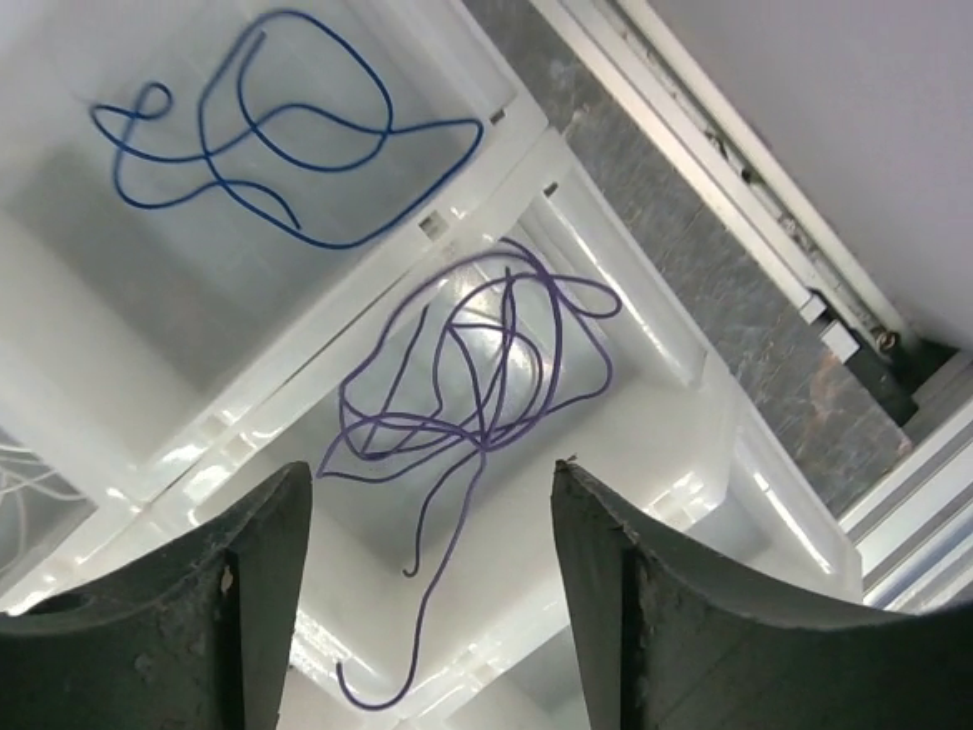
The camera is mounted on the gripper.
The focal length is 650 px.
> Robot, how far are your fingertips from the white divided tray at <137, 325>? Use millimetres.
Approx. 166 mm.
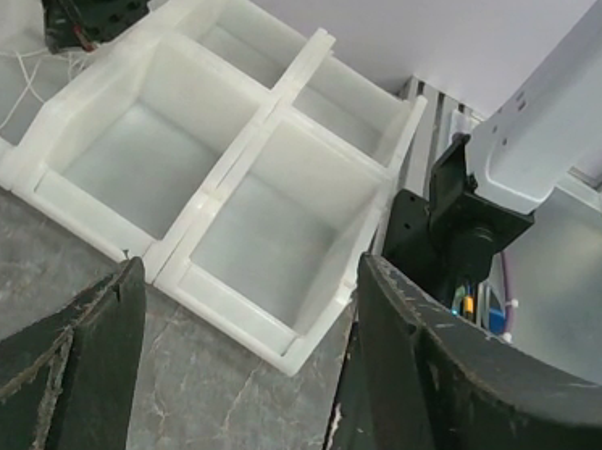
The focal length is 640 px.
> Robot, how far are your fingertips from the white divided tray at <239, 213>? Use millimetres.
Approx. 403 mm.
